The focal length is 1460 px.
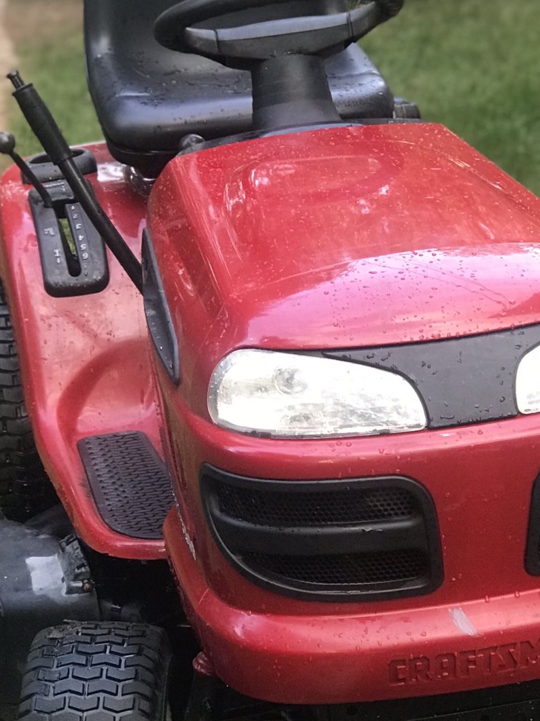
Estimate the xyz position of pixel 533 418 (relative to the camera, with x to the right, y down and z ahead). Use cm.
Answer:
(31, 7, 169)

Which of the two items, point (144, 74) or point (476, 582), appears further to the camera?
point (144, 74)

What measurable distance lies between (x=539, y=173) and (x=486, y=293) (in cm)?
346

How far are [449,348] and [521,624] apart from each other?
337mm

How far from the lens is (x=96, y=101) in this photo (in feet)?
9.25

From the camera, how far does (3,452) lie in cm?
269

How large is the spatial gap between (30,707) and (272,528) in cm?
49

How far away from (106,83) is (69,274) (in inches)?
24.7

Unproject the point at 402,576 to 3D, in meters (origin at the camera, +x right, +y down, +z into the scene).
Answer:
(0.16, 0.26, 1.73)

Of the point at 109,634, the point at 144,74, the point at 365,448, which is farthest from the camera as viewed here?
the point at 144,74

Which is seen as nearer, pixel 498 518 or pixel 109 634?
pixel 498 518

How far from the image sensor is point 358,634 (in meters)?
1.72

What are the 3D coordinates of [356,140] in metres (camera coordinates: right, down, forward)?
(0.13, -0.33, 2.18)

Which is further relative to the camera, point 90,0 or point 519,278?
point 90,0

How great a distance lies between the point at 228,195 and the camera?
2.04 meters

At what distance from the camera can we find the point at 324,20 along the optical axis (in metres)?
2.25

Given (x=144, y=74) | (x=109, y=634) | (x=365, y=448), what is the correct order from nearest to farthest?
1. (x=365, y=448)
2. (x=109, y=634)
3. (x=144, y=74)

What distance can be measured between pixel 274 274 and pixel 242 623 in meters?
0.43

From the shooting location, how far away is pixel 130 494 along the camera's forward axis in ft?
7.36

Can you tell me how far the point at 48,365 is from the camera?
2.47m

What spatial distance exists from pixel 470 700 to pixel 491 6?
6601mm

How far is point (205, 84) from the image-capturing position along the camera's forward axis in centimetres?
290

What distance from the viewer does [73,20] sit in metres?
8.67
